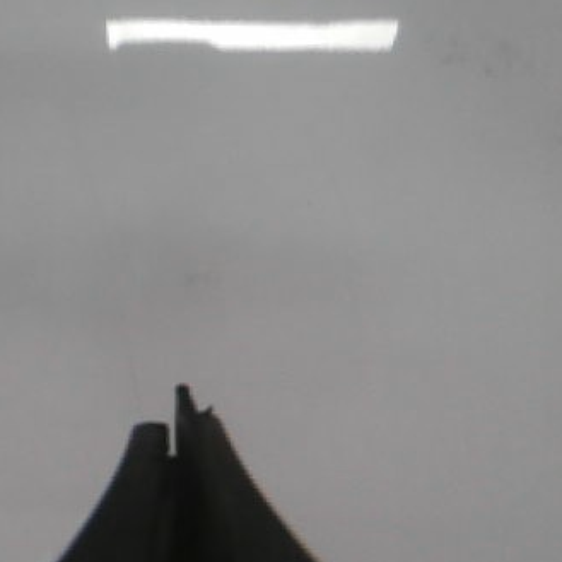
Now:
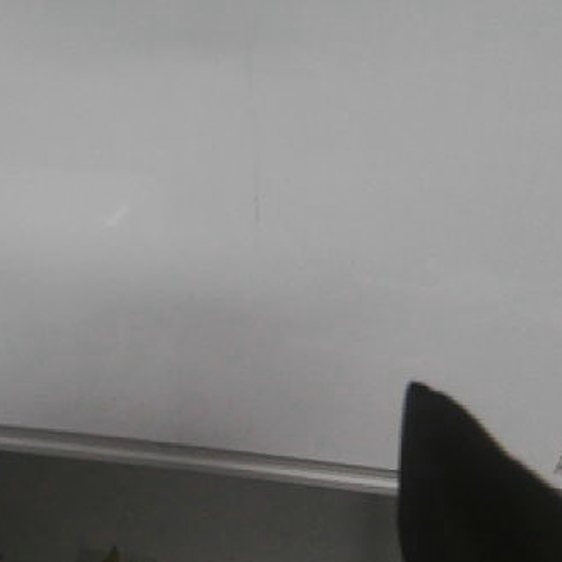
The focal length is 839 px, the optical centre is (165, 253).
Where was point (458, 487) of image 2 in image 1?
on the gripper
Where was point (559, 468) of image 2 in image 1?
out of view
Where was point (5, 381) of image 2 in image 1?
out of view
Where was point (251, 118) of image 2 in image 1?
[130, 414]
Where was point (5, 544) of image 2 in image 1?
out of view
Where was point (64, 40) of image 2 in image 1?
out of view
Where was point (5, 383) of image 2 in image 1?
out of view
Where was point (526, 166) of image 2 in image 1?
[369, 439]
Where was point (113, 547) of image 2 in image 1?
out of view
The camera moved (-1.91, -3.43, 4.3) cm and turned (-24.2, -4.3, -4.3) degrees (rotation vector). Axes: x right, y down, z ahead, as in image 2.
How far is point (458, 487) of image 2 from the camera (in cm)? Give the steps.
Same point in image 1: it moves with the camera, so can't triangulate
Depth by eye ~ 9.5 cm
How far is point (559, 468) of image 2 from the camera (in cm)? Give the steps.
Same point in image 1: out of view, so can't triangulate
Depth by eye ~ 40.6 cm
